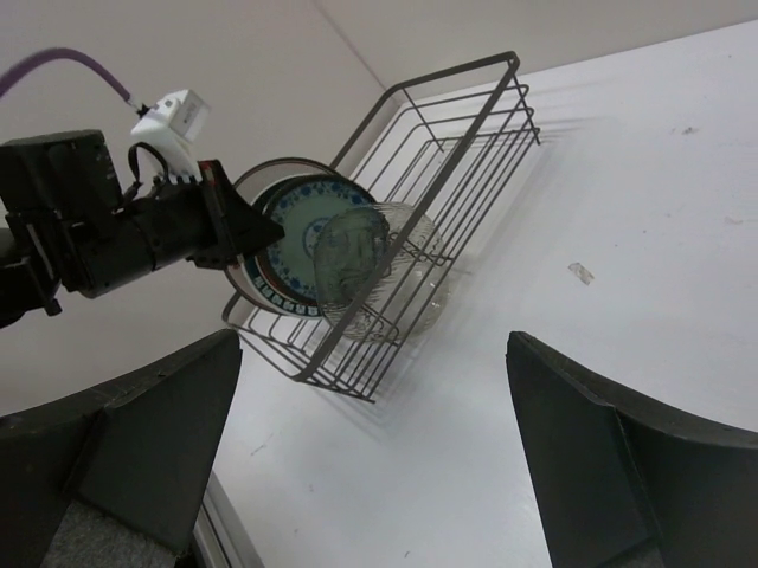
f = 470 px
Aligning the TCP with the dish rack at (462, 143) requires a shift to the right.
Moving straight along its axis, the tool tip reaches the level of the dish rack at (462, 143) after 309 millimetres.
